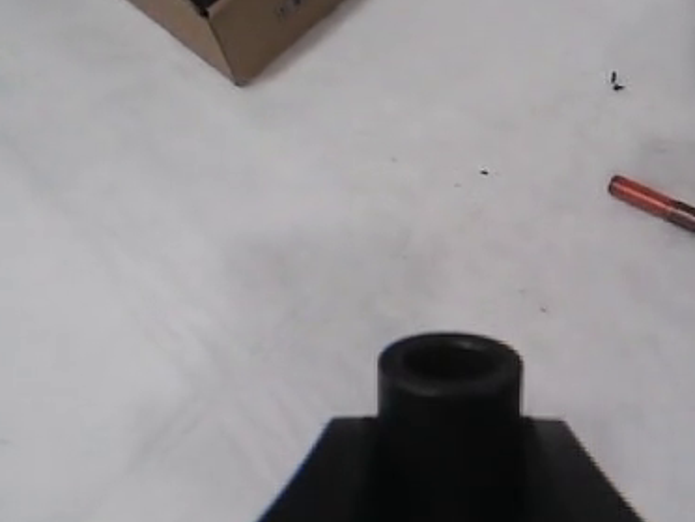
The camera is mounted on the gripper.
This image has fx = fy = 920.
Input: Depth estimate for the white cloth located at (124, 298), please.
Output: About 406 mm
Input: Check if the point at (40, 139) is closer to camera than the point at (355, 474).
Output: No
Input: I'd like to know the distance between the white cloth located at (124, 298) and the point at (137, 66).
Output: About 124 mm
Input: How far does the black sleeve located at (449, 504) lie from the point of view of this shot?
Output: About 105 mm
